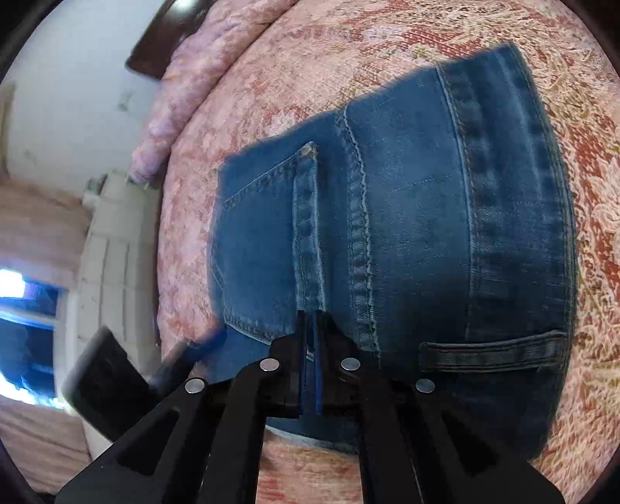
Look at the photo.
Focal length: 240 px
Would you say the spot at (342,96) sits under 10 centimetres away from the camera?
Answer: no
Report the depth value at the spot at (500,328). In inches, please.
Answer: about 2.9 inches
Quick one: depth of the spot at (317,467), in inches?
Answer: about 4.6 inches
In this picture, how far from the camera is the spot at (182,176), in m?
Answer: about 0.425 metres
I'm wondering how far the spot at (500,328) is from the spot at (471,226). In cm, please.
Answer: about 4.5 centimetres
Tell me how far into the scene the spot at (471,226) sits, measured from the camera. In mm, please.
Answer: about 85 millimetres
